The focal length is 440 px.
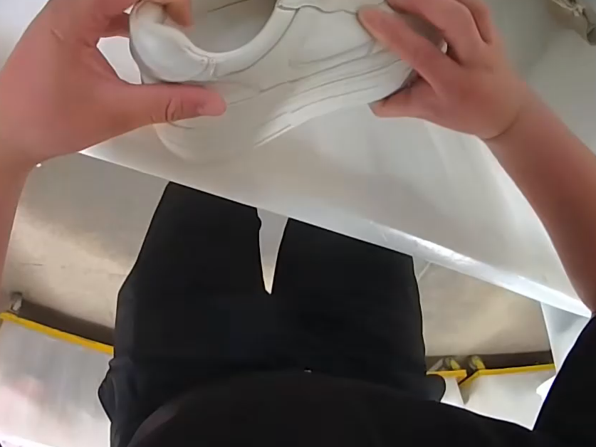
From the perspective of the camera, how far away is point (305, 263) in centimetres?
61.6

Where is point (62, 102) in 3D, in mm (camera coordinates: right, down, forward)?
(-114, -59, 185)

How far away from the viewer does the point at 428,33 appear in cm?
27.0

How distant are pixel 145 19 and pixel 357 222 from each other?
299 millimetres

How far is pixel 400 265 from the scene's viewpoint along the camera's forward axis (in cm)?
59.0

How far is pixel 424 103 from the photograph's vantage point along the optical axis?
12.26 inches

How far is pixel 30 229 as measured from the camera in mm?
1603

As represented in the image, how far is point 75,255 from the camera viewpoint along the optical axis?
5.638ft

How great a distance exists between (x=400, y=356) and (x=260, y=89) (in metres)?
0.416

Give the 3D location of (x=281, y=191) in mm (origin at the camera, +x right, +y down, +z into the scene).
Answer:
(-15, -30, 406)

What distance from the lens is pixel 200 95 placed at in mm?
214

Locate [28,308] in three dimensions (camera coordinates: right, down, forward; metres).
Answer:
(-1.409, 0.470, 1.960)

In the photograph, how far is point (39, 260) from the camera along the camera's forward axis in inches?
68.60

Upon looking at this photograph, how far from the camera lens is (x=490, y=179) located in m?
0.556

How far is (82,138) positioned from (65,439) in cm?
230.9
